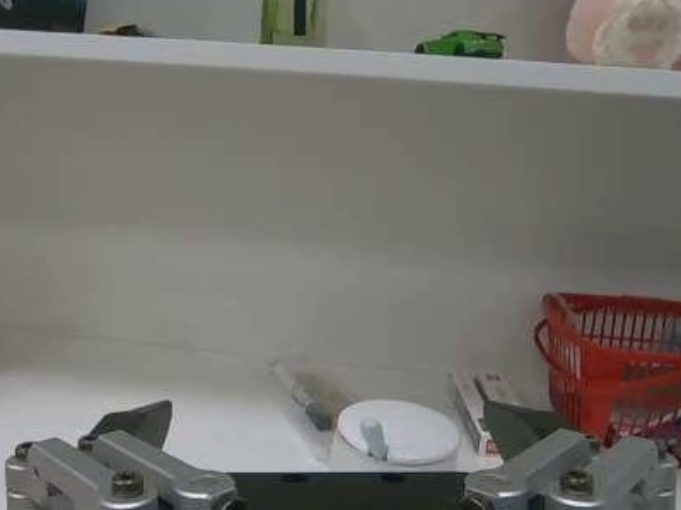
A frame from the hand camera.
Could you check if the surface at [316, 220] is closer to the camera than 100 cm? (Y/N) Y
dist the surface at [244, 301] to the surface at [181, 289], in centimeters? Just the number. 7.7
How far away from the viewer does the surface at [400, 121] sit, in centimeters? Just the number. 73.6
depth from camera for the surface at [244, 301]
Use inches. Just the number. 31.1
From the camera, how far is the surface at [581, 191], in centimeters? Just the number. 74.9
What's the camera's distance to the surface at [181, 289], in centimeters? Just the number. 79.0
